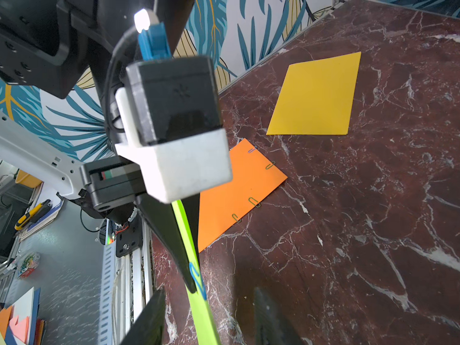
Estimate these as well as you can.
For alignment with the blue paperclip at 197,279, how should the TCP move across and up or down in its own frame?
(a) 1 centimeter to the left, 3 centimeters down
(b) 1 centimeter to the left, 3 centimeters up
a
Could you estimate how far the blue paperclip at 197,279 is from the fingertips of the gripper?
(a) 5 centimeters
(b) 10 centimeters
a
